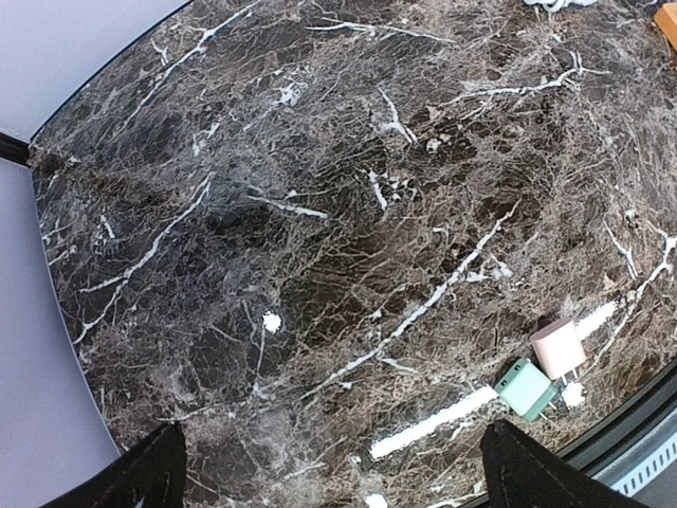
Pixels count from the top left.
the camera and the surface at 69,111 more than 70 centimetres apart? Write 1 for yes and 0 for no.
0
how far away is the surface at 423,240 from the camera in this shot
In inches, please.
I'd estimate 12.7 inches.
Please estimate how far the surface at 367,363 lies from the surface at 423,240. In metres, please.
Estimated: 0.123 metres.
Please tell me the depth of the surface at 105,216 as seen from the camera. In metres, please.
It's 0.388 metres away.
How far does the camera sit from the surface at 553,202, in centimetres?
30.3 centimetres, roughly.
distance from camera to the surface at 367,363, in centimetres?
Maybe 32.0 centimetres.
